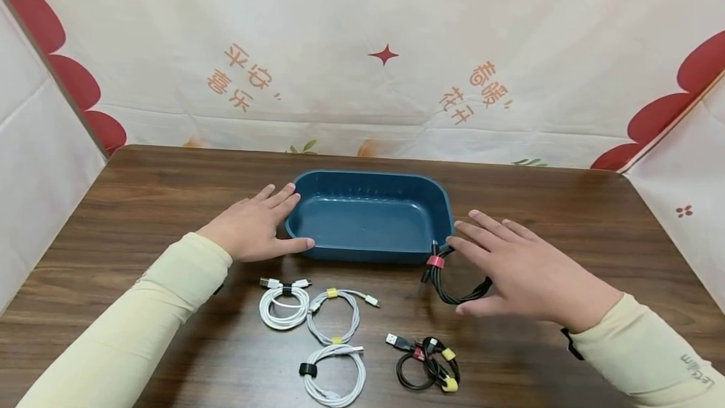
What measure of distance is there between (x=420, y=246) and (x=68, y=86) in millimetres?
635

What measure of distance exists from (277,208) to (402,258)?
0.635 ft

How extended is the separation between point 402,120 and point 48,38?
0.556 m

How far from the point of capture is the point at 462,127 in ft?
2.141

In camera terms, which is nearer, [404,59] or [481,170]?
[404,59]

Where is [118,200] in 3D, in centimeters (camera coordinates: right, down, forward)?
(-42.2, -0.7, 56.4)

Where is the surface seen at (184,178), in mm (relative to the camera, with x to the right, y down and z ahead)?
(-329, -52, 616)

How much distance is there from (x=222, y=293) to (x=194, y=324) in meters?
0.056

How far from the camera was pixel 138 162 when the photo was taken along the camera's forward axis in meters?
0.637

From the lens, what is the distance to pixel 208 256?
0.358 m

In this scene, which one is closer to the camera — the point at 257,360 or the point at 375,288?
the point at 257,360

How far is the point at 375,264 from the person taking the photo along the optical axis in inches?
20.72

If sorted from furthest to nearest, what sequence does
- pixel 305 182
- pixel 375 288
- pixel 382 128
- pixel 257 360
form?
pixel 382 128 → pixel 305 182 → pixel 375 288 → pixel 257 360

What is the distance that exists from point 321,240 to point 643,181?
61.0cm

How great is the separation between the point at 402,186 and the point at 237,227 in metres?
0.291

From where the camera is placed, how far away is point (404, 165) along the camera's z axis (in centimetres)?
69.1

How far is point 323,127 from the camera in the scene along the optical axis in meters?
0.623

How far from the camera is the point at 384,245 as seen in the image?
1.699 ft

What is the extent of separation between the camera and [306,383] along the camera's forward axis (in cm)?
39.8

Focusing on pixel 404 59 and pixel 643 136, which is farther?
pixel 643 136

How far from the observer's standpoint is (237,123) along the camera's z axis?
2.021ft

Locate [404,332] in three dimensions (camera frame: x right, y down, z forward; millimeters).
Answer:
(56, 189, 458)

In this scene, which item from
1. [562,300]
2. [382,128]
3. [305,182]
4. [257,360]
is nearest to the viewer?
[562,300]
